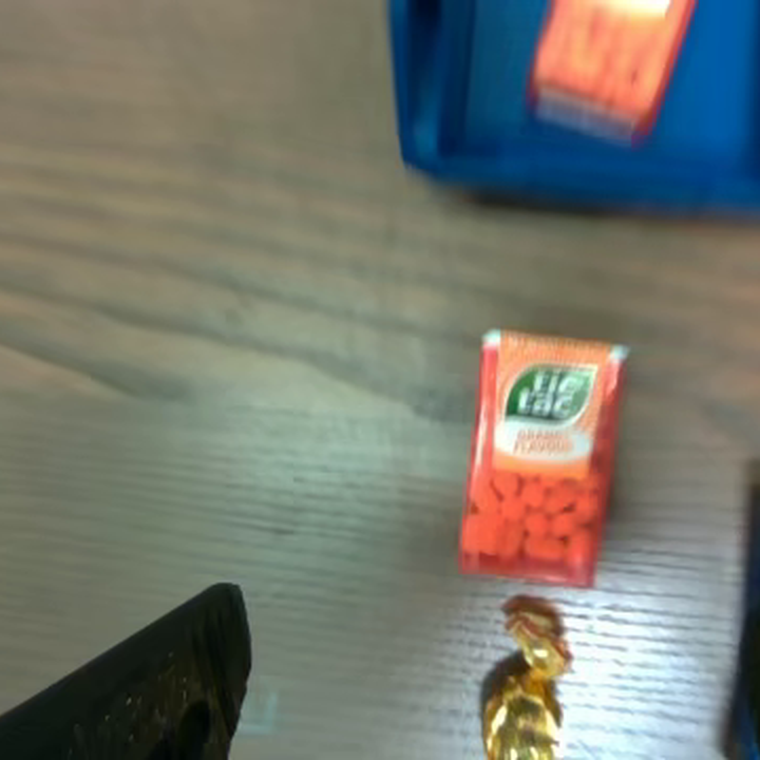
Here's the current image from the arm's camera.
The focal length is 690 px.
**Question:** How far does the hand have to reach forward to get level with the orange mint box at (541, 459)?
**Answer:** Still 7.7 cm.

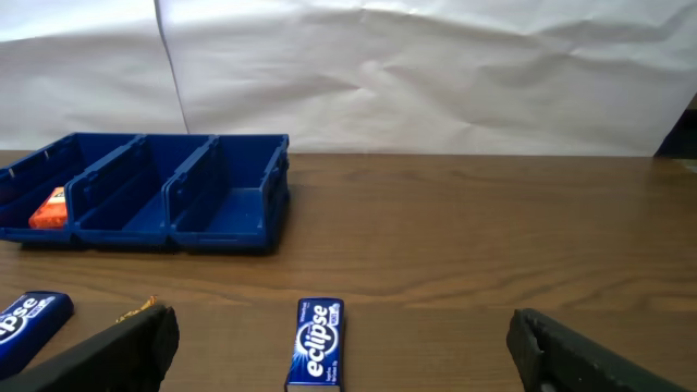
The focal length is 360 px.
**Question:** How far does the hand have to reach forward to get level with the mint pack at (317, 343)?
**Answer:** Still 10.4 cm.

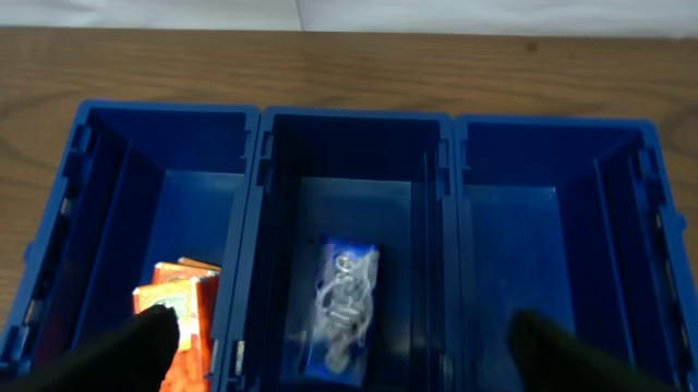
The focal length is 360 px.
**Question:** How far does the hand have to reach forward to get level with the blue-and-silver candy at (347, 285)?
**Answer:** Still 8.8 cm.

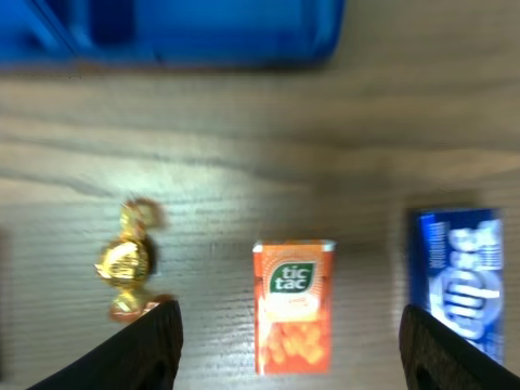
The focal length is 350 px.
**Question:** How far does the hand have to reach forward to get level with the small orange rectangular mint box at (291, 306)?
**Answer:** Still 5.7 cm.

